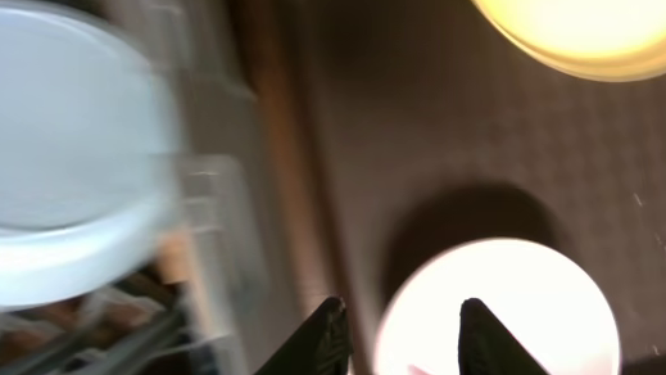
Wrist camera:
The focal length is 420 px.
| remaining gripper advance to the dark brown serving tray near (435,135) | 6.3 inches |
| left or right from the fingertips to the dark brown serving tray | right |
